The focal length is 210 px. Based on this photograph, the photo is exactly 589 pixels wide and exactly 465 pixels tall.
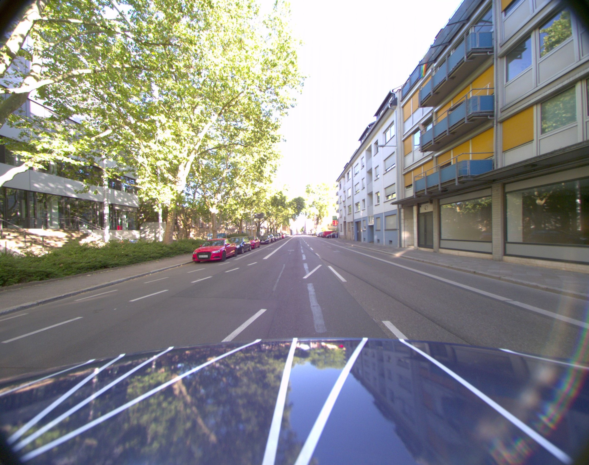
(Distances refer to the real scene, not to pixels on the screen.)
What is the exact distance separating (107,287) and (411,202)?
17473 mm

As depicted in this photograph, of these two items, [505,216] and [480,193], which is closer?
[505,216]

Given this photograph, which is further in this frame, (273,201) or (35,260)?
(273,201)

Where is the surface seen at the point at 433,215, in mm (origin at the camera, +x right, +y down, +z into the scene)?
(8931, -1248, 13461)

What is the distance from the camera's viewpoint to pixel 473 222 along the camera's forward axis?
1277 cm

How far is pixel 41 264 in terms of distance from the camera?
8.17 m

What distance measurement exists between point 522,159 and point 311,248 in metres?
15.8

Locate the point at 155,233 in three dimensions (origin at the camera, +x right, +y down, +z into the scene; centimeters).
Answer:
(-2506, -31, 3690)

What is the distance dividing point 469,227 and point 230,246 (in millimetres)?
15217

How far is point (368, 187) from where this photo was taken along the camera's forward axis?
2550 centimetres

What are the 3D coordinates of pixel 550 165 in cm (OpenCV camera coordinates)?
(802, -219, 650)

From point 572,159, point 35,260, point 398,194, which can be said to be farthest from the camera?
point 398,194

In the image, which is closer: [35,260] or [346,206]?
[35,260]

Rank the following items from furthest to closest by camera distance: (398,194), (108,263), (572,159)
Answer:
(398,194)
(108,263)
(572,159)

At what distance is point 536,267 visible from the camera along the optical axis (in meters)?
7.61

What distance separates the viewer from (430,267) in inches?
384

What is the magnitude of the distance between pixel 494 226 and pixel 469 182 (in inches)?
90.0

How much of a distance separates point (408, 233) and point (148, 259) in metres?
18.5

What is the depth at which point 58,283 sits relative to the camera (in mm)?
7416

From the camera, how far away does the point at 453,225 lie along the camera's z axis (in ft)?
41.9

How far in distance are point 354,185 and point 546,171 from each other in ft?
83.7

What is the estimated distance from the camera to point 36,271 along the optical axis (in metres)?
7.10

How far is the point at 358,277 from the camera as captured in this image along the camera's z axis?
7620mm
